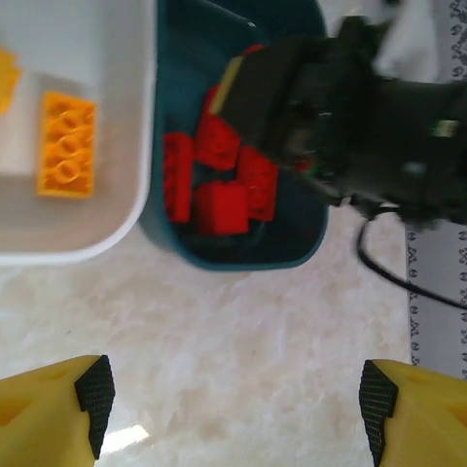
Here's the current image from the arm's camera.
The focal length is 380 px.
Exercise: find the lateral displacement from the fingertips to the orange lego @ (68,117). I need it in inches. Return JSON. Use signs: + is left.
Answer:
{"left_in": 4.3}
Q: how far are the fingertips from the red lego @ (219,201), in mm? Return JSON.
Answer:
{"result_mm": 218}
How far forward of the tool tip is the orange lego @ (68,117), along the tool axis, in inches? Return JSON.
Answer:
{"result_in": 7.2}
